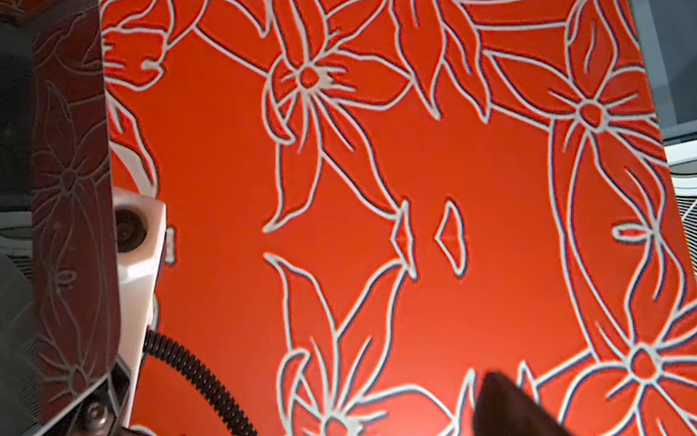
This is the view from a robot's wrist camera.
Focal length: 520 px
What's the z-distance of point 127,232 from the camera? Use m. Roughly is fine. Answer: 0.22
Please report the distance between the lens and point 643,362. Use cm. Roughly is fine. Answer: 80
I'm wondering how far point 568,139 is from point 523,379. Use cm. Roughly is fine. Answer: 29
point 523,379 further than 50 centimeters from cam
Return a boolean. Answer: True
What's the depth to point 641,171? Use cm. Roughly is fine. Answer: 82
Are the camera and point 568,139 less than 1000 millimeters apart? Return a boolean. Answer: True
